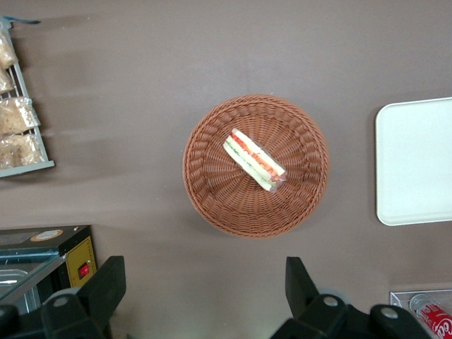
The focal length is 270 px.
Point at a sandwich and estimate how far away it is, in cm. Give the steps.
Position in the image: (254, 159)
Edge pixels: (244, 170), (264, 149)
Size in the image = sqrt((264 - 244)**2 + (170 - 149)**2) = 29 px
Real size ~ 5.3 cm
Depth = focal length * real size / size in the image = 270 * 5.3 / 29 = 49.3 cm
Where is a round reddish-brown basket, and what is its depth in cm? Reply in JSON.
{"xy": [211, 198], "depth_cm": 60.2}
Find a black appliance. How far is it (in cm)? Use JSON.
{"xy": [42, 261], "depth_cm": 52.5}
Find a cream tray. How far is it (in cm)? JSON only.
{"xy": [417, 162], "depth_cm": 58.3}
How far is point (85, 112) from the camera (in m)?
0.60
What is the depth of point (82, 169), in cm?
62.2
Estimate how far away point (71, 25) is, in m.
0.57
